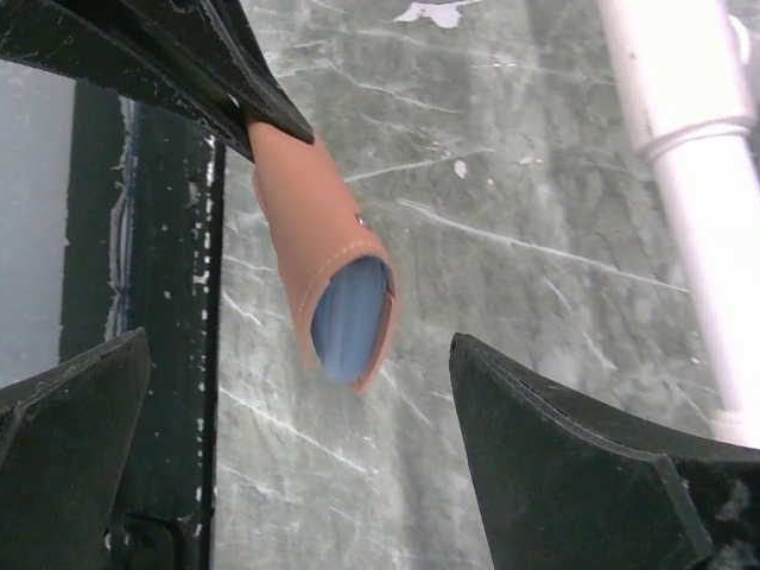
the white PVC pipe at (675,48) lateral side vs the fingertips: right
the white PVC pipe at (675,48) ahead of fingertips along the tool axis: 0.08 meters
